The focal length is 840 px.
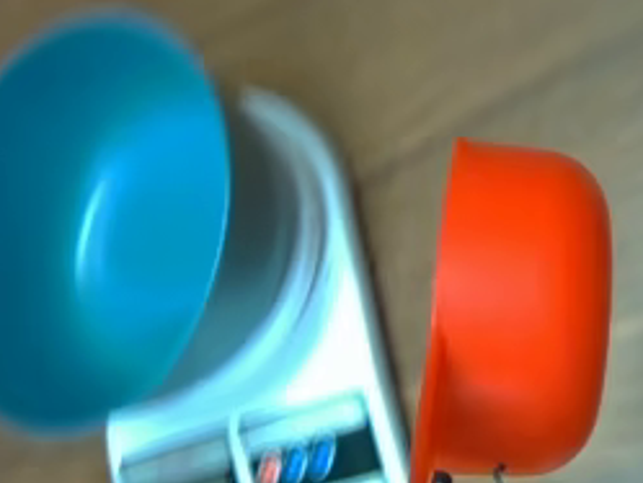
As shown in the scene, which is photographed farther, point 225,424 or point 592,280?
point 225,424

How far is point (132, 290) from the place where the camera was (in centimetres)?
41.3

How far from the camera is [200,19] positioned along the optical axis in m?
0.478

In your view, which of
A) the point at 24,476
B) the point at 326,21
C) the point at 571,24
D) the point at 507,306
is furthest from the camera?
the point at 24,476

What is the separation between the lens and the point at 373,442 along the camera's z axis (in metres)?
0.349

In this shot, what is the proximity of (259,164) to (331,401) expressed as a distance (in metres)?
0.107

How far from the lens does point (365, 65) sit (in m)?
0.411

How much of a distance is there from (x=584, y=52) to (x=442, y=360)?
10.20 inches

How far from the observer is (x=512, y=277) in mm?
130

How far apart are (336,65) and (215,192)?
0.089 metres

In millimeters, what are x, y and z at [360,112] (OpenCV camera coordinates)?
(20, -62, 408)

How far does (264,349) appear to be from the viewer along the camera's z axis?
370mm

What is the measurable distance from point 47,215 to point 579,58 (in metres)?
0.257

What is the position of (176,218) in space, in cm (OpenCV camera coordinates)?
(-6.5, -1.1, 40.7)

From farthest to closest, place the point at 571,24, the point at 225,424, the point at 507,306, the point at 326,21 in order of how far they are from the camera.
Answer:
the point at 326,21 > the point at 225,424 > the point at 571,24 > the point at 507,306

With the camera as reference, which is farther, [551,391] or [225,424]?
[225,424]

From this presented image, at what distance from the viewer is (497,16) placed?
0.375m

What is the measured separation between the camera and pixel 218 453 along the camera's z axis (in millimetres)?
390

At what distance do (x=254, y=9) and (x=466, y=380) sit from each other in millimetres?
364

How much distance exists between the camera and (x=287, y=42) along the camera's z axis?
0.441m

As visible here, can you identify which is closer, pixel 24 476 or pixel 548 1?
pixel 548 1

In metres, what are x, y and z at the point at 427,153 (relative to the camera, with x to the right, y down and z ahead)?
(0.049, -0.040, 0.382)

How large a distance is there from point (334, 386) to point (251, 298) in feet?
0.181
